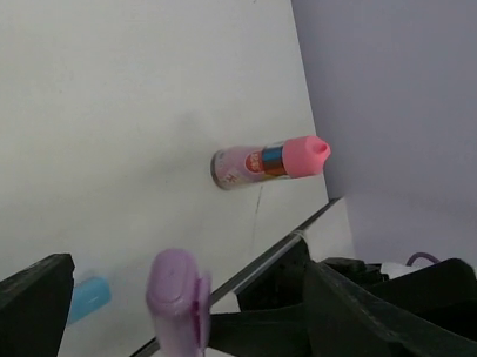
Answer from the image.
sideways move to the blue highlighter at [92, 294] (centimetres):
left by 8
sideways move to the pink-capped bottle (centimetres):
right by 10
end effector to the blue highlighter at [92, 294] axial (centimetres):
10
